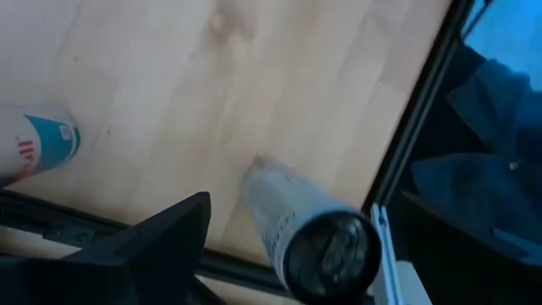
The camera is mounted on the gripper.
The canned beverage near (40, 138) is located 17.9 centimetres from the end effector's fingertips.
